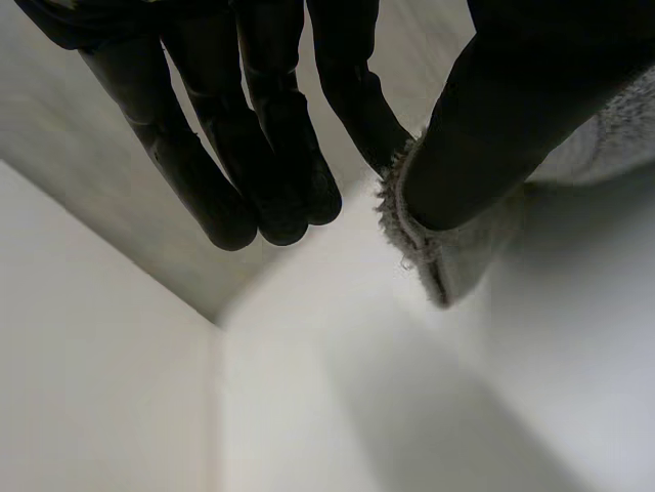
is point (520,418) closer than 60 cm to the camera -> yes
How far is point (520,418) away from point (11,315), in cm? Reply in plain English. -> Straight line: 48.7 cm.
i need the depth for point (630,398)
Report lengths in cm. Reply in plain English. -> Depth: 22.4 cm.
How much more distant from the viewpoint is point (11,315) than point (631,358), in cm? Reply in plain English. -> 18.5 cm farther.
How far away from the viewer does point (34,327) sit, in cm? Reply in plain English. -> Estimated at 42.9 cm.
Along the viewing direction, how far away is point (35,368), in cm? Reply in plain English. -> I'd estimate 40.0 cm.
